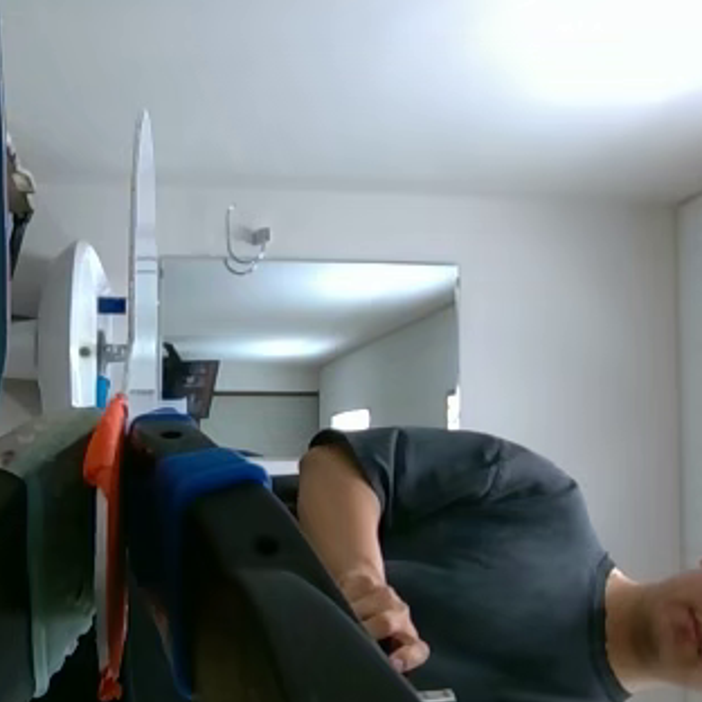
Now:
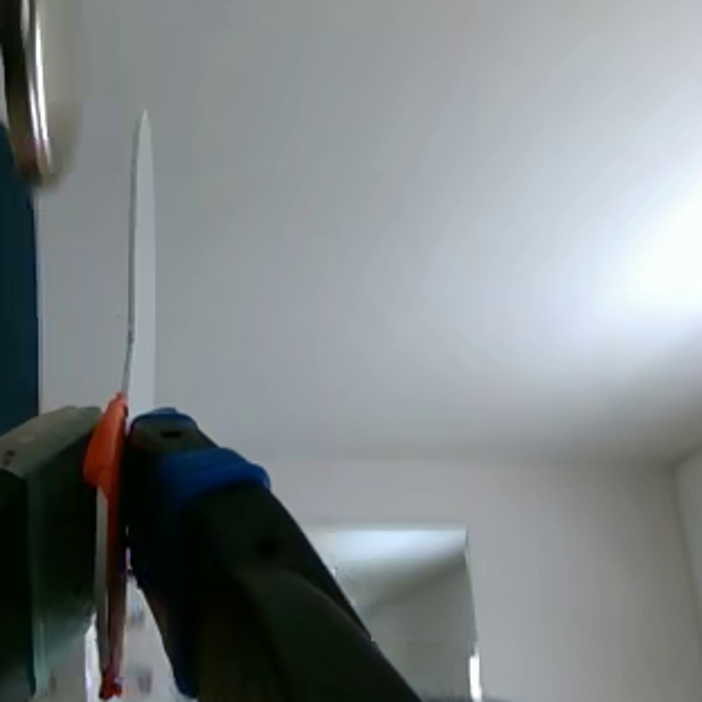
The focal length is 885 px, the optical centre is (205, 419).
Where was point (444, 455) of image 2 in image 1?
[440, 189]
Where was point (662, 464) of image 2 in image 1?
[665, 204]
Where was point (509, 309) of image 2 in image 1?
[528, 23]
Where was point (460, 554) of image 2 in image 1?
[449, 291]
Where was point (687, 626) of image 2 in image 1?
[665, 368]
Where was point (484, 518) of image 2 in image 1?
[474, 257]
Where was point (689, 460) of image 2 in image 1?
[694, 200]
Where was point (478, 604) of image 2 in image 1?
[462, 342]
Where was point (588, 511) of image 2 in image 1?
[582, 252]
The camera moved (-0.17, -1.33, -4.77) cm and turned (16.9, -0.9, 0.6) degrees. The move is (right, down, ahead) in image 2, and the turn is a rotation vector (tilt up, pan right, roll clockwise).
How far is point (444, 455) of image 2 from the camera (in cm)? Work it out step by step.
Same point in image 1: (440, 189)
Lens distortion: small
With the camera's turn undone = (440, 189) rotated by (-16.9, 0.9, -0.6) degrees = (446, 452)
Shift in y = 452 − 455 = -3 px, too small to triangulate
Estimated depth ≈ 268.6 cm
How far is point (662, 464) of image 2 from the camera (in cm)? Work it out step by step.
Same point in image 1: (665, 204)
Lens distortion: small
With the camera's turn undone = (665, 204) rotated by (-16.9, 0.9, -0.6) degrees = (669, 464)
Shift in x = 669 − 662 = 7 px, too small to triangulate
Estimated depth ≈ 269.7 cm
